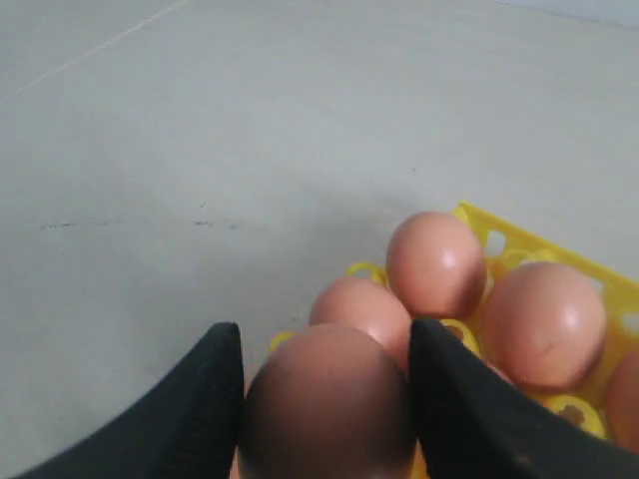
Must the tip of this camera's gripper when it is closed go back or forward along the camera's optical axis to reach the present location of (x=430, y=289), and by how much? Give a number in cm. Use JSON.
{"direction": "forward", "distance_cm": 7.9}

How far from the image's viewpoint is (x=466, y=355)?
9.6 cm

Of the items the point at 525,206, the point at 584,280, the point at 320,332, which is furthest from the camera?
the point at 525,206

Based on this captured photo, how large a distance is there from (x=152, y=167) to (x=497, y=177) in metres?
0.27

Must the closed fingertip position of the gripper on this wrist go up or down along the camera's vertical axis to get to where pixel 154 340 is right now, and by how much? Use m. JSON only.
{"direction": "down", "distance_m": 0.036}

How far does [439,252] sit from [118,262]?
23.3 cm

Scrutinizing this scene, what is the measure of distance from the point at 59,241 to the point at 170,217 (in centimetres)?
8.5

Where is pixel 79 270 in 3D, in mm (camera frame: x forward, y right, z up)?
(341, -164, -35)

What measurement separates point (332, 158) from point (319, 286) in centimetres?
11.6

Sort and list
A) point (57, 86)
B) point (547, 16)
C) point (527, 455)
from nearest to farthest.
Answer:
point (527, 455)
point (547, 16)
point (57, 86)

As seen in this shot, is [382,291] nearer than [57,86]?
Yes

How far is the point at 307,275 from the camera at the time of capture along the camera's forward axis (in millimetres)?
295

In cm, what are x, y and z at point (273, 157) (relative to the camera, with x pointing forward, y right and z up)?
(38.1, -3.5, 4.9)

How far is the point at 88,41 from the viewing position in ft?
2.01

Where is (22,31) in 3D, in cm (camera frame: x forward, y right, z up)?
(68.4, -40.7, 26.0)

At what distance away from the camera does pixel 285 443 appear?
96 mm

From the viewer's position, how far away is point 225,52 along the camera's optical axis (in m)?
0.52

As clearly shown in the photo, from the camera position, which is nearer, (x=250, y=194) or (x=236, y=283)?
(x=236, y=283)

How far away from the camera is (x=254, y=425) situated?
0.10m

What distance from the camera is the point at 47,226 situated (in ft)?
1.25

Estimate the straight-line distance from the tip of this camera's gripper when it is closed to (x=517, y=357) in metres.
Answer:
0.09

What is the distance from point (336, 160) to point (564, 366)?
0.23m

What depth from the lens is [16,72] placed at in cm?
59.4

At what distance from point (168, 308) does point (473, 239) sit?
18.8 cm

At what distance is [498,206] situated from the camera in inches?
11.82

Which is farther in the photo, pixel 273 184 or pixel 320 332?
pixel 273 184

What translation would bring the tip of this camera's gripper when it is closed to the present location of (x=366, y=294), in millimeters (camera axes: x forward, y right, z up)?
(65, 17, 5)
